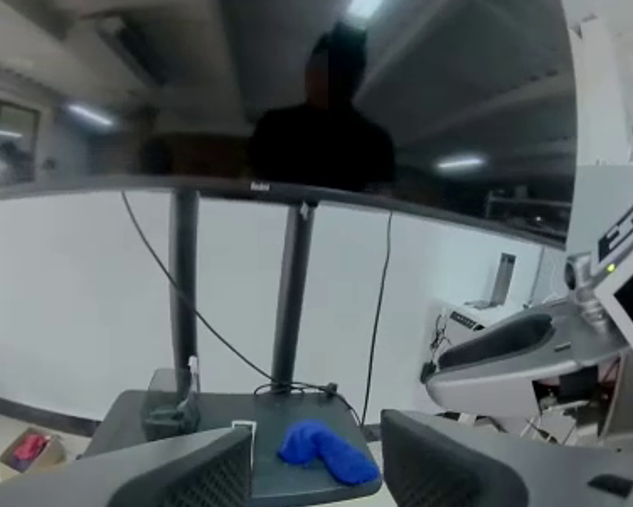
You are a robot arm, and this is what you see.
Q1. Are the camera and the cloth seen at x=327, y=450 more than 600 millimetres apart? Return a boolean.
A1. False

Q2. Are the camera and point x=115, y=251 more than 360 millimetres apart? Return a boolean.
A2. True

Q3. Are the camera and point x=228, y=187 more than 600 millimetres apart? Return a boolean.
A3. False

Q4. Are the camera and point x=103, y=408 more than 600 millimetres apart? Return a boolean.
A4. True

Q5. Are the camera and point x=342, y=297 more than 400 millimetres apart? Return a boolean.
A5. True

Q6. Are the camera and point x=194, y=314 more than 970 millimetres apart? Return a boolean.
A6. False

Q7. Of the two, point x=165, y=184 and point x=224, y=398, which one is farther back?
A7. Point x=224, y=398.

